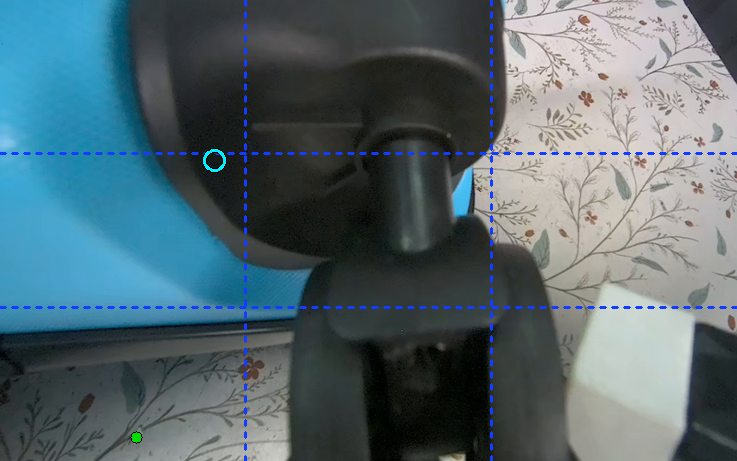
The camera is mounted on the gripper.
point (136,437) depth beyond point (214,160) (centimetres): 18.4
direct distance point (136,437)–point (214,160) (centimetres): 24.5
